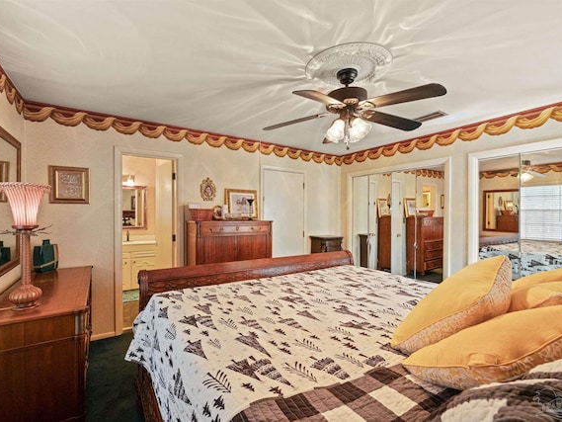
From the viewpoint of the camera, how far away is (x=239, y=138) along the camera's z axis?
162 inches

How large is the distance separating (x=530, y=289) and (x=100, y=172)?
3700 millimetres

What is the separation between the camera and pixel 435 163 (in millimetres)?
3831

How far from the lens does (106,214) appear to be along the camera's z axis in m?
3.13

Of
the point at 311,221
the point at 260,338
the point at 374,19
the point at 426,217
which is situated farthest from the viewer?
the point at 311,221

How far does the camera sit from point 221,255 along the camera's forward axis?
351 centimetres

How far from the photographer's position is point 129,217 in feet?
17.0

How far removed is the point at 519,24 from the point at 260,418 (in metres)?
2.38

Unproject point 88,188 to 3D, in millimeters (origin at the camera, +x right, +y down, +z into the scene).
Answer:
(-2145, -252, 3037)

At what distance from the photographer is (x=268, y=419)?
2.61 feet

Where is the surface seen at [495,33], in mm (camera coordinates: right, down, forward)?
(1298, -1080, 1742)

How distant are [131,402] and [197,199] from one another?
2.34 metres

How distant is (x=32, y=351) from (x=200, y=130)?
9.54 feet

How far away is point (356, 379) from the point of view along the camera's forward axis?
1.01m

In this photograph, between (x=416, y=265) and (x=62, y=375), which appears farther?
(x=416, y=265)

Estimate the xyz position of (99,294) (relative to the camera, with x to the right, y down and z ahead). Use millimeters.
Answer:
(-2062, 938, 3097)

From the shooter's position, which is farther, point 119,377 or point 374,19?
point 119,377

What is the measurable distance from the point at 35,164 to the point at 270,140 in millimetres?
2858

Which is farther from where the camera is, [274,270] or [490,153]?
[490,153]

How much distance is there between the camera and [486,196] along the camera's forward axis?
3.40 m

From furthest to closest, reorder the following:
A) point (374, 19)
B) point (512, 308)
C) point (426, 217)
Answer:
1. point (426, 217)
2. point (374, 19)
3. point (512, 308)

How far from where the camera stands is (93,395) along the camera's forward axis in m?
2.15

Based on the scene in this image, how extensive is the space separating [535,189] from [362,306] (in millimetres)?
2681
